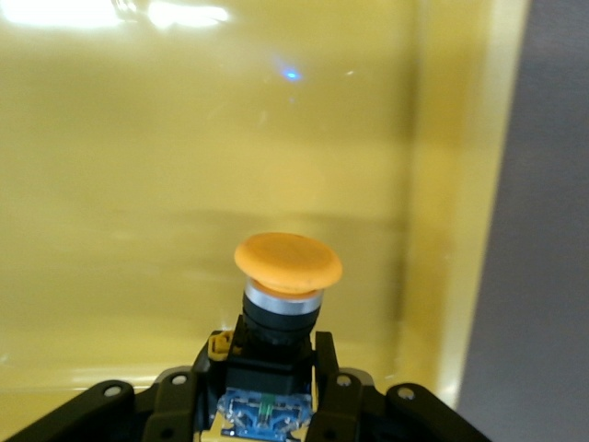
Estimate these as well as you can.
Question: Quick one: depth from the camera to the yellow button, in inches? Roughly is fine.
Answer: 5 in

